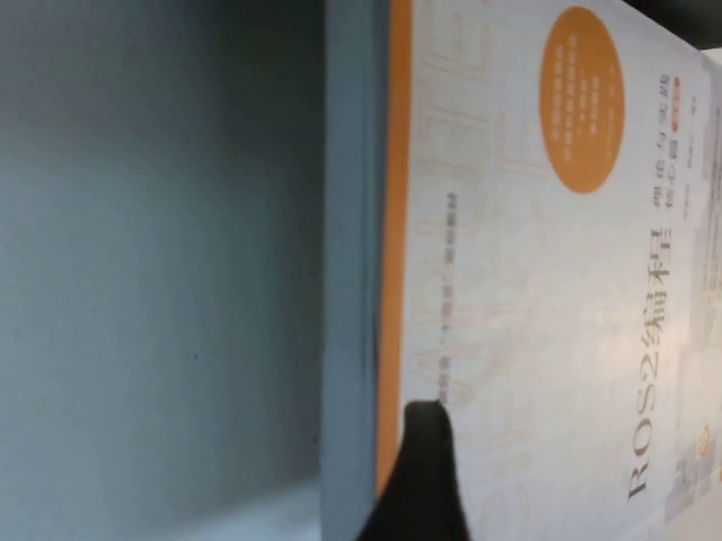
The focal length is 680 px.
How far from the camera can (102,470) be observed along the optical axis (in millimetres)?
177

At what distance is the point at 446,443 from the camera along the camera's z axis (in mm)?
95

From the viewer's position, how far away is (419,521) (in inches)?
2.98

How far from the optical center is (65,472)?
170 mm

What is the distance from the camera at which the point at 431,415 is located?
10.4 cm

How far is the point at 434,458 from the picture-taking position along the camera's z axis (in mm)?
90

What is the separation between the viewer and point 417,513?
77 mm
